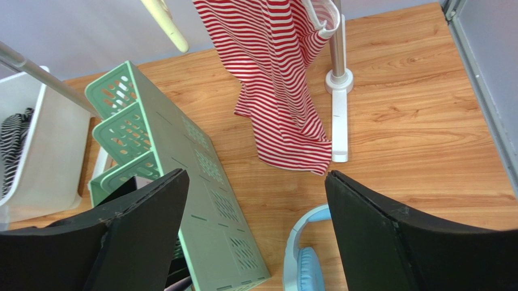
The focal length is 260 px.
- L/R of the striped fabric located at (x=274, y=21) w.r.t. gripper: Right.
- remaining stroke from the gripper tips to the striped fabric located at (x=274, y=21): 0.20 meters.
